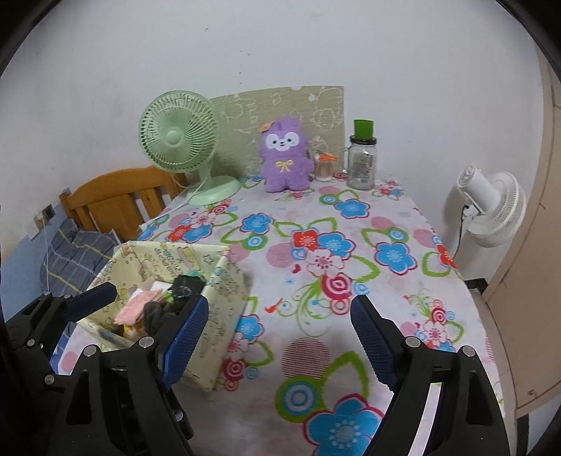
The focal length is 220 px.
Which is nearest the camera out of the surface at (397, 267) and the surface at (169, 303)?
The surface at (169, 303).
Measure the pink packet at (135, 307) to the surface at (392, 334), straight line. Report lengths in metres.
Approx. 0.286 metres.
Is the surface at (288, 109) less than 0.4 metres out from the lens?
Nope.
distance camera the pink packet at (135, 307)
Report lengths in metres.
Approx. 0.229 metres.
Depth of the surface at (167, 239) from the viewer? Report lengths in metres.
Approx. 0.462 metres.
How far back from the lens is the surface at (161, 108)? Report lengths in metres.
Approx. 0.376 metres.
